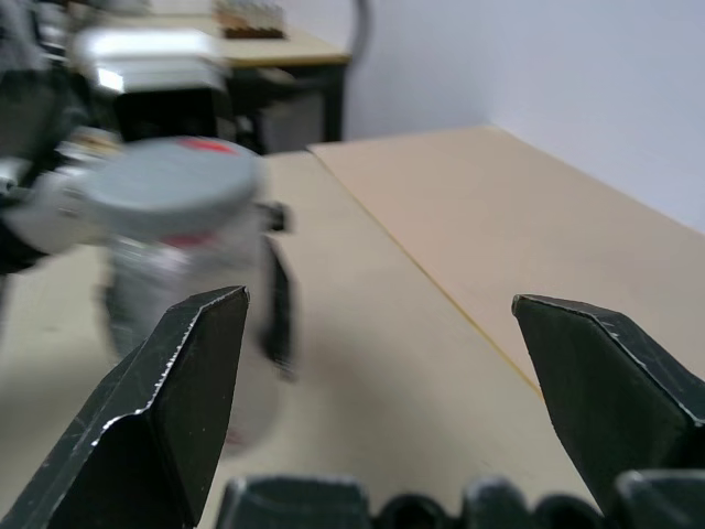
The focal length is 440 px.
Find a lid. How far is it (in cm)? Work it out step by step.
Pixel: (170, 186)
Endpoints: (89, 200), (258, 173)
Apparent size = √((258 − 89)² + (200 − 173)²) = 171 px
Physical size ≈ 4.4 cm
Depth = focal length × physical size / apparent size = 440 × 4.4 / 171 = 11.3 cm
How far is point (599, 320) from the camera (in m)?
0.074
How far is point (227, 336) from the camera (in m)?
0.088
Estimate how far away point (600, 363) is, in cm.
7.2
